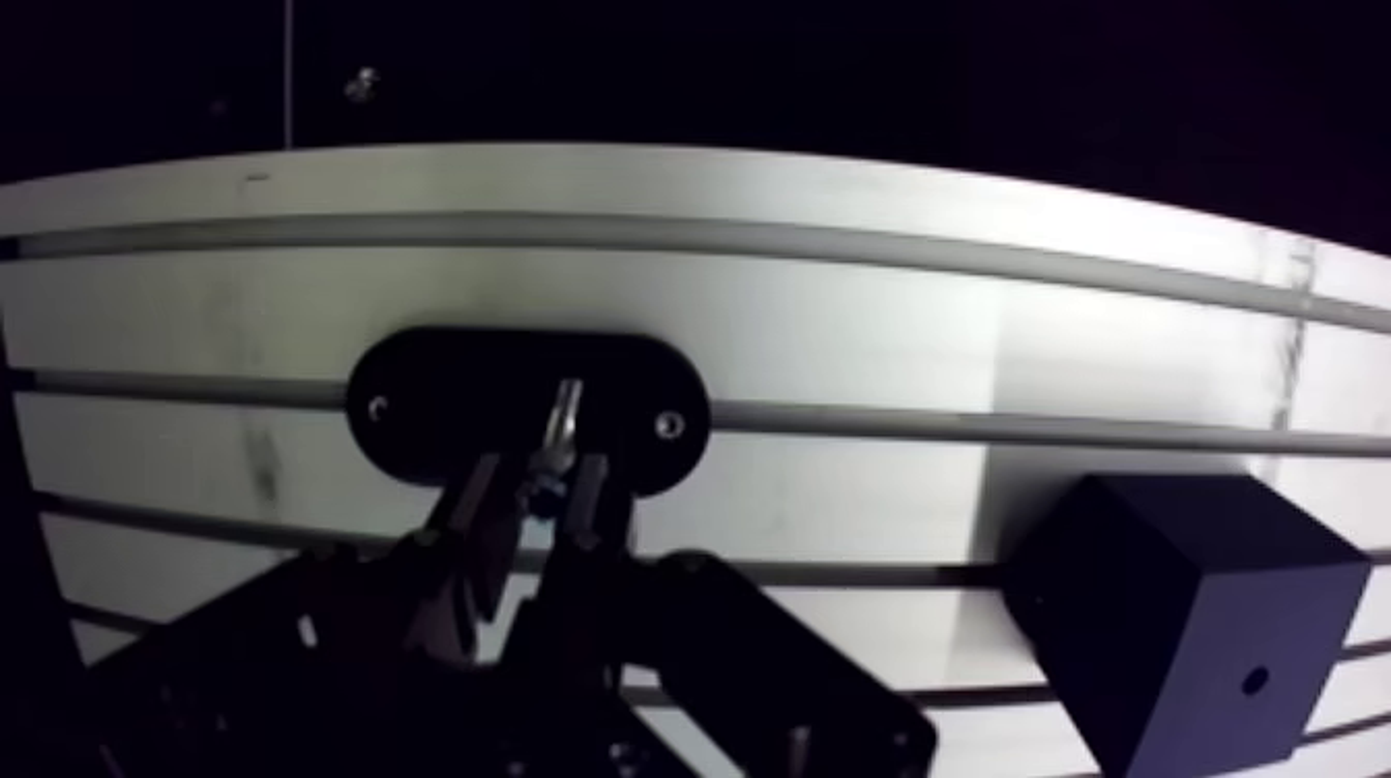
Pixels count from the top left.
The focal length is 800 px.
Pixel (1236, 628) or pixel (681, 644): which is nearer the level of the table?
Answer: pixel (1236, 628)
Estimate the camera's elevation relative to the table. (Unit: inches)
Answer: 8.5
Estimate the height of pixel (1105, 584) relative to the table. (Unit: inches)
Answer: 1.3
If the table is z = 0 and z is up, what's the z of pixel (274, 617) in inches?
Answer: 4.6
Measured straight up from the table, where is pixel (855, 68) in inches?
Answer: 0.0
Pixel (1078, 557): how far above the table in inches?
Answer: 0.6
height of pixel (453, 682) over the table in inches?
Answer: 5.3
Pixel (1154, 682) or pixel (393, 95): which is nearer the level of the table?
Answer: pixel (393, 95)
